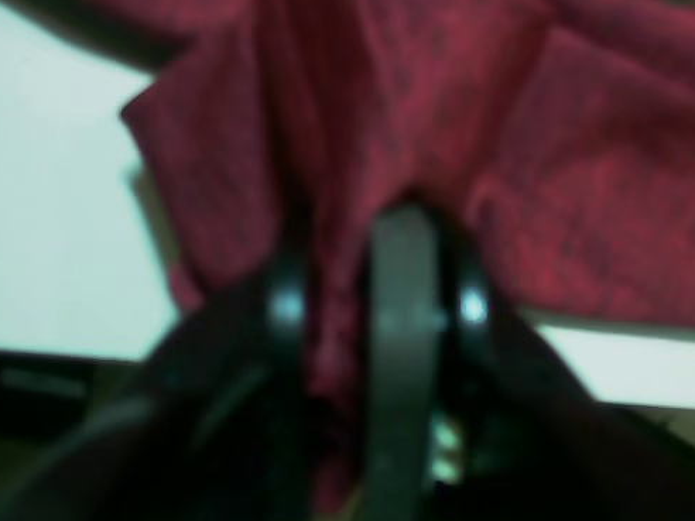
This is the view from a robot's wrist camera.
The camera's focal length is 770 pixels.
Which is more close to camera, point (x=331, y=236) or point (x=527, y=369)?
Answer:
point (x=527, y=369)
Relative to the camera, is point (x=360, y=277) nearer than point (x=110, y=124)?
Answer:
yes
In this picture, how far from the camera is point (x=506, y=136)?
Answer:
5.4 in
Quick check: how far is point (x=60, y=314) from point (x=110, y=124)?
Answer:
1.4 in
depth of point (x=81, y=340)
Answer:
5.5 in
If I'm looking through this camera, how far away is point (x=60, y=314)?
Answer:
5.4 in
